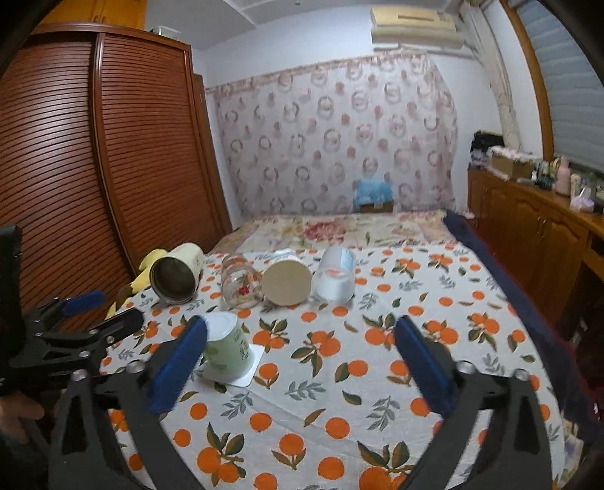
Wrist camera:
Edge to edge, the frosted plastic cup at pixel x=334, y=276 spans 2.0 in.
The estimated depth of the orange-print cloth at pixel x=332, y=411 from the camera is 6.8 in.
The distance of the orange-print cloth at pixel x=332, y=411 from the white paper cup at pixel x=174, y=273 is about 15.1 in.
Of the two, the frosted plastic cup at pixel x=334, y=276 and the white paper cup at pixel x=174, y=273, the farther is the white paper cup.
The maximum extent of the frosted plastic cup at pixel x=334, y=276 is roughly 3.4 in.
